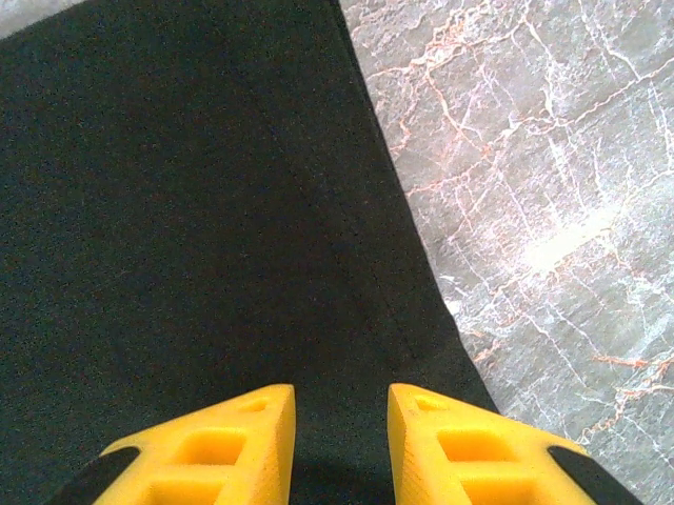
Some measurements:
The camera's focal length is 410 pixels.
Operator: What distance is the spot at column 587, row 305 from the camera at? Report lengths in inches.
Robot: Approx. 5.0 in.
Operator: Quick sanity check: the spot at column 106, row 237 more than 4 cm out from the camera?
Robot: Yep.
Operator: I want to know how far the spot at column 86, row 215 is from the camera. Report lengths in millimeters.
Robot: Approx. 96 mm.
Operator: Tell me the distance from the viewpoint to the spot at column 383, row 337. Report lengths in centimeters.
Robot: Approx. 11.4 cm.
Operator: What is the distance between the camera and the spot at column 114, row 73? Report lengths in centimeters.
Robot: Approx. 8.9 cm.
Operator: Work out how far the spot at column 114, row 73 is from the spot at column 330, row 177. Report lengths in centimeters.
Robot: Approx. 5.3 cm.
